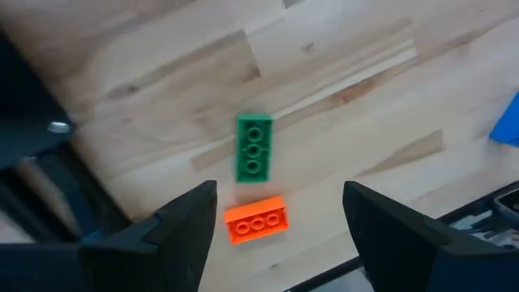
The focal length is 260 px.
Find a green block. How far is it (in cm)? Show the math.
Position in the image: (253, 122)
Edge pixels: (254, 113), (254, 182)
Size in the image = 182 − 113 = 69 px
Actual size ≈ 6.6 cm
Distance from the camera = focal length × actual size / size in the image = 260 × 6.6 / 69 = 24.9 cm
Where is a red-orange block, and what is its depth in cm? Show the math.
Position in the image: (256, 220)
Edge pixels: (227, 228), (285, 212)
Size in the image = √((285 − 227)² + (228 − 212)²) = 60 px
Actual size ≈ 6.5 cm
Distance from the camera = focal length × actual size / size in the image = 260 × 6.5 / 60 = 28.2 cm
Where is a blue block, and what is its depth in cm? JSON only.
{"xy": [505, 132], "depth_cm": 30.0}
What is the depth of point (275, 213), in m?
0.280
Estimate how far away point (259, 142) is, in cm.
24.4
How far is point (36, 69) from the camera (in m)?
0.201
